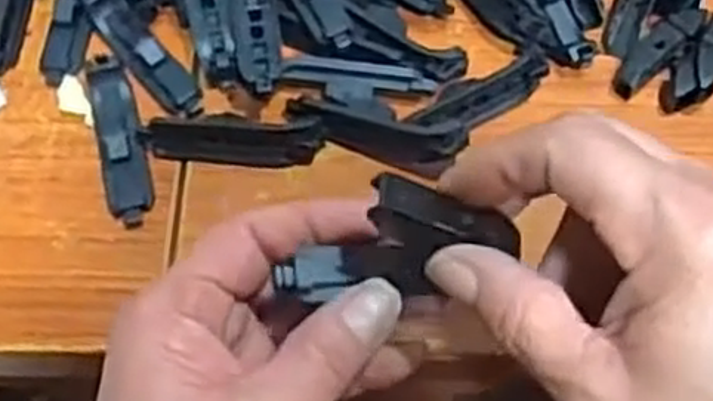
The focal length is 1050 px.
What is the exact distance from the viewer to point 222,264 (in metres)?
0.319

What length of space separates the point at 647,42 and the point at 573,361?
0.708ft

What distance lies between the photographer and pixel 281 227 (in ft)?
1.076

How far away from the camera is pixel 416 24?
0.464 m

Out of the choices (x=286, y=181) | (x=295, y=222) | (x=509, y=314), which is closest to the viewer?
(x=509, y=314)

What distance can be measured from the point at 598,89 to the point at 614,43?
23 mm

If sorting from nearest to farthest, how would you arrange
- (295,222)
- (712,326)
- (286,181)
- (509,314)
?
(712,326) → (509,314) → (295,222) → (286,181)

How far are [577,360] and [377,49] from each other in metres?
0.205

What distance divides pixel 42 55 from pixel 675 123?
276mm

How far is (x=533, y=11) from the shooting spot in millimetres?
447

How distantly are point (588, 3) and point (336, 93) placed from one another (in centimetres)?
12.1

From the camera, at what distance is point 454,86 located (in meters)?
0.439

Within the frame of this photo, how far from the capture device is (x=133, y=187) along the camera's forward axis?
0.428 metres

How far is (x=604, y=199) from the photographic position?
0.265 metres

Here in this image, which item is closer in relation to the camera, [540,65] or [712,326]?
[712,326]

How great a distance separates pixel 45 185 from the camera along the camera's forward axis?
43.2cm

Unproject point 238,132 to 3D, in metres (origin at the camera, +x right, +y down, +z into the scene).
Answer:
(-0.048, -0.028, 0.433)

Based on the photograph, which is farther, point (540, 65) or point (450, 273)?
point (540, 65)

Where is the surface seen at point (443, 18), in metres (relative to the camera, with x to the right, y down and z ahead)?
(0.039, -0.081, 0.465)

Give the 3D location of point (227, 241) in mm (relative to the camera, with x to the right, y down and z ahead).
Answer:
(-39, 13, 322)

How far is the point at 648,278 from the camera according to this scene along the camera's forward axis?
0.842ft

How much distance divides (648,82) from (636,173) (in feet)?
0.658

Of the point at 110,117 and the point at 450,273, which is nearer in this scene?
the point at 450,273
